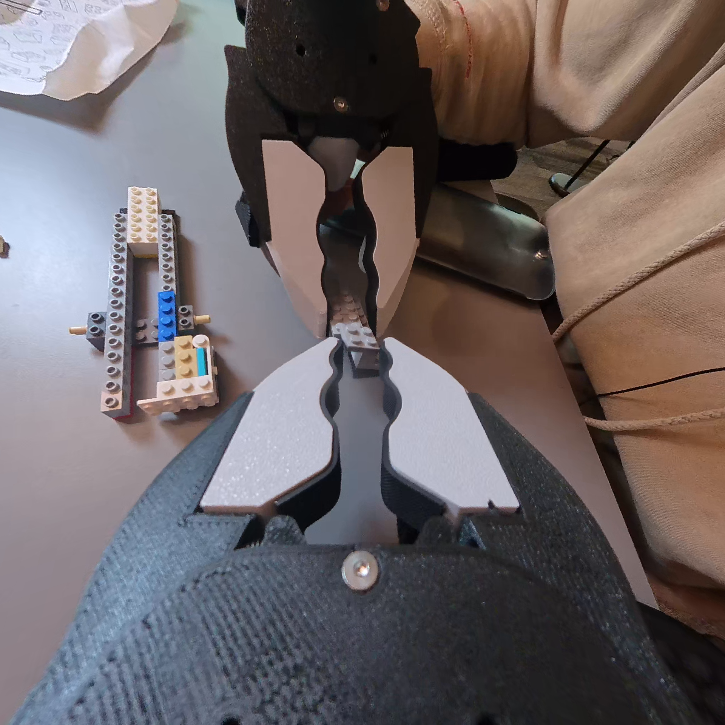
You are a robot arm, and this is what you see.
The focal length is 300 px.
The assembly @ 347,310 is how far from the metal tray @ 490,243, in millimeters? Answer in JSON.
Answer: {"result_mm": 178}
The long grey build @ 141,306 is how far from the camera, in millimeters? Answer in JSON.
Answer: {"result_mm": 180}
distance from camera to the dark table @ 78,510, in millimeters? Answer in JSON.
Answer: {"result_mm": 132}
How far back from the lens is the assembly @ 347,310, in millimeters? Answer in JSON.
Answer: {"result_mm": 163}
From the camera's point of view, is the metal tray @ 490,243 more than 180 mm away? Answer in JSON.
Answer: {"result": true}
